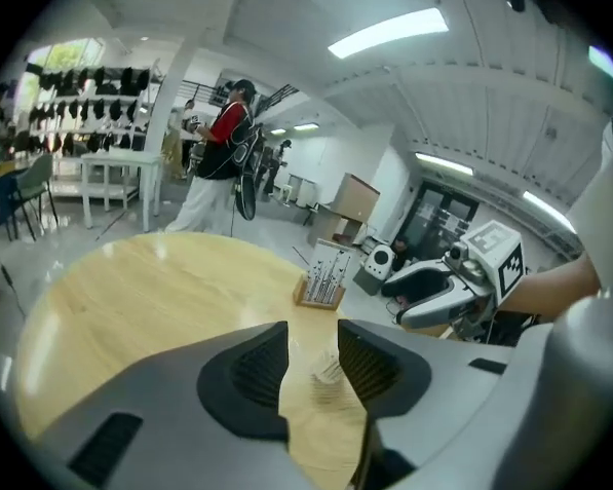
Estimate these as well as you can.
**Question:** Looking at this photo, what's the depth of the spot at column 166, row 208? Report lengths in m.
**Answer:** 1.87 m

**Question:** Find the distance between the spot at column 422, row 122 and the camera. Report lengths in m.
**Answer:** 2.04 m

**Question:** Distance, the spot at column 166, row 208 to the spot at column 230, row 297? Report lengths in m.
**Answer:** 2.62 m

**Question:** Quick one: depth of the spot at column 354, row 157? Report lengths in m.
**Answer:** 3.27 m

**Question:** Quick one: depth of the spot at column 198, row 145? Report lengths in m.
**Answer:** 2.88 m

